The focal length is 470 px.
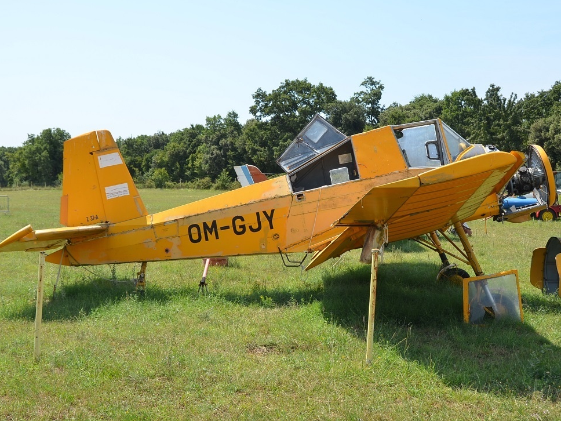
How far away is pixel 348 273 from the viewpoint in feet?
31.4

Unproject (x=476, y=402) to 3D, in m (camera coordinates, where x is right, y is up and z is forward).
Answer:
(1.74, -1.70, 4.20)

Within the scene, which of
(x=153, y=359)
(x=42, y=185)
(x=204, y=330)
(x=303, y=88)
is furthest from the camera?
(x=42, y=185)

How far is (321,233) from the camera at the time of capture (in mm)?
7075

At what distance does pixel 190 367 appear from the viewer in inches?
195

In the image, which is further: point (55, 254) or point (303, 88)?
point (303, 88)

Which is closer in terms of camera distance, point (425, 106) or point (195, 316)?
point (195, 316)

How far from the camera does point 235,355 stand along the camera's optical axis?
531 centimetres

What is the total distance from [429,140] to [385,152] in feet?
2.46

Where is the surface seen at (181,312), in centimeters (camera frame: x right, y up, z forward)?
(-145, -149, 689)

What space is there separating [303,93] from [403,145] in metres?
51.8

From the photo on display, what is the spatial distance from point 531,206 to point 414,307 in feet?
8.95

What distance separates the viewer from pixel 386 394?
14.3 ft

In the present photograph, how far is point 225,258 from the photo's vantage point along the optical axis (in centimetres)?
1114

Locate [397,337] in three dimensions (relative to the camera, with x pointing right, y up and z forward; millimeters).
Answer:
(1428, -1541, 5758)

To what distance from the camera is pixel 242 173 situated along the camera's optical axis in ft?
53.6

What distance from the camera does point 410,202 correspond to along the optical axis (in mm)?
4926

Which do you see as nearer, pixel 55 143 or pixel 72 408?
pixel 72 408

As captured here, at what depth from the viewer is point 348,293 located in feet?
25.6

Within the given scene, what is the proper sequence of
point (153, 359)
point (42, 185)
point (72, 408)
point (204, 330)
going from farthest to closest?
point (42, 185) → point (204, 330) → point (153, 359) → point (72, 408)

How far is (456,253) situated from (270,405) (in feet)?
30.8

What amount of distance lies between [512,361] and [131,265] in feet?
25.8

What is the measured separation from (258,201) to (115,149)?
2.55m
